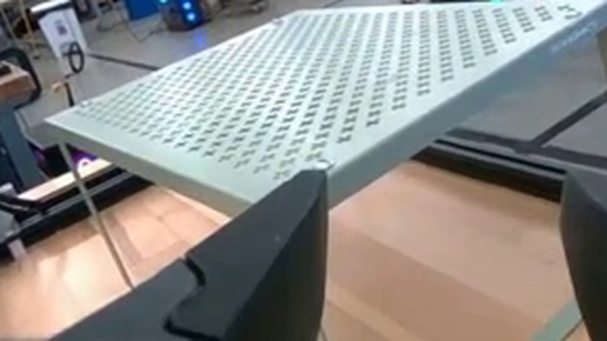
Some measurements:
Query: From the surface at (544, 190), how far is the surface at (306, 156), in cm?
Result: 26.6 cm
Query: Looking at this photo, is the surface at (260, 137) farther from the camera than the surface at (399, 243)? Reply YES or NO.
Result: NO
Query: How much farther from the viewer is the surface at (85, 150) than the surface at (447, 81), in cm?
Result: 12.5 cm
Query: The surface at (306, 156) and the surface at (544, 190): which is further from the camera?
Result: the surface at (544, 190)
